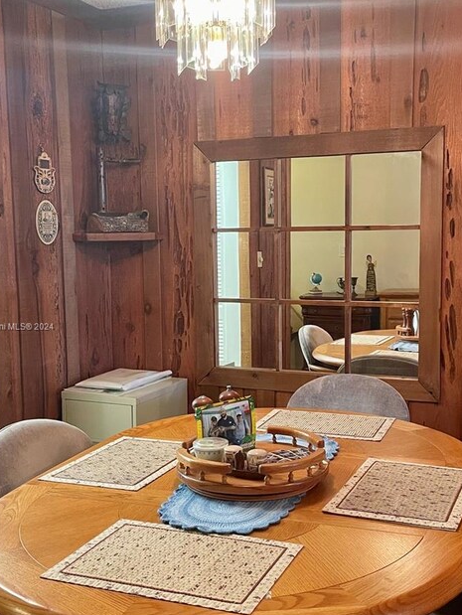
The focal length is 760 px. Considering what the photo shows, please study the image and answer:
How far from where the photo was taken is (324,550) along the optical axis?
1484 mm

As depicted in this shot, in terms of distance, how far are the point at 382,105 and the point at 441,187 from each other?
43 cm

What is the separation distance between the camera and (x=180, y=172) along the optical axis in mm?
3600

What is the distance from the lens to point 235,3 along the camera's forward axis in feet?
6.55

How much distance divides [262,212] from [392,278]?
67 centimetres

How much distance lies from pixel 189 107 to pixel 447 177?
1.23 m

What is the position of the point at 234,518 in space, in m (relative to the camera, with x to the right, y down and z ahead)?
(0.01, 0.46, 1.65)

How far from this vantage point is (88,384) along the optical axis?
3471mm

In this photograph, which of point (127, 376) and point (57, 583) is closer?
point (57, 583)

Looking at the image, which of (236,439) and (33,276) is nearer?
(236,439)

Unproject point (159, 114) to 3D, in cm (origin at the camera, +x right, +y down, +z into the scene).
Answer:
(-34, -91, 361)

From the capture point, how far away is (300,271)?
346cm

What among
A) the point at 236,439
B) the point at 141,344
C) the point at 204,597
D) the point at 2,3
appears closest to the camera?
the point at 204,597

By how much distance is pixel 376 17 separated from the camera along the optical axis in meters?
3.18

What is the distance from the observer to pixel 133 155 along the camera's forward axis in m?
3.68

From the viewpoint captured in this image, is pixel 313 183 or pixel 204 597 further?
pixel 313 183

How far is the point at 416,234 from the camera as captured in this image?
127 inches

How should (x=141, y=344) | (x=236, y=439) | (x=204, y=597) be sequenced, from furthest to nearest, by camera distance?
(x=141, y=344)
(x=236, y=439)
(x=204, y=597)

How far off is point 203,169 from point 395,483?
2084mm

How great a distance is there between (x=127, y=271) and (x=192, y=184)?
56cm

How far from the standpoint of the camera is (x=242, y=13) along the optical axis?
6.60 feet

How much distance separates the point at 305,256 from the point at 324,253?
91 mm

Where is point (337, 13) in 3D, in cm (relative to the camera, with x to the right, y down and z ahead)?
(45, -125, 324)
